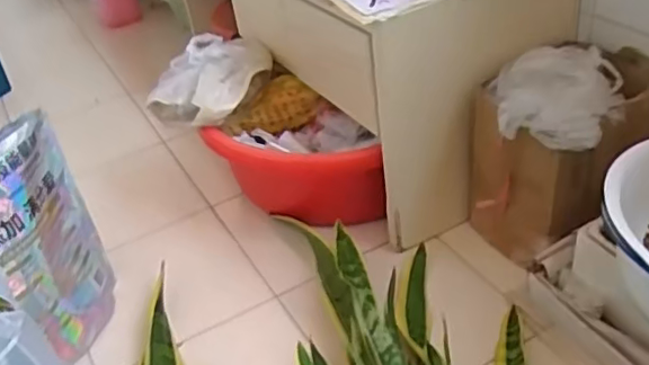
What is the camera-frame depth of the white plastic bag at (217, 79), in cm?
122.4
